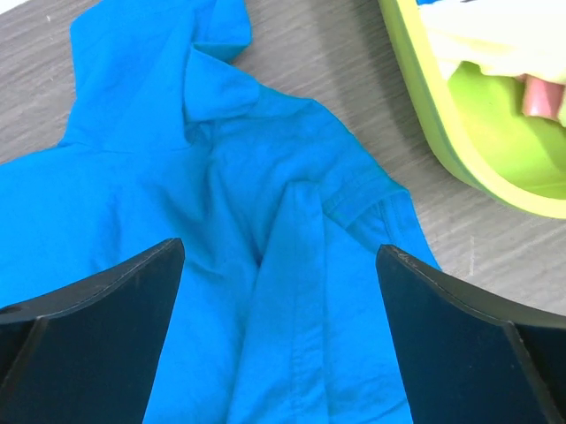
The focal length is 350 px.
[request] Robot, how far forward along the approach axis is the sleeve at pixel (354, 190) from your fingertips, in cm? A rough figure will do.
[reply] Around 8 cm forward.
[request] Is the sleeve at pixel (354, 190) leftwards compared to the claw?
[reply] No.
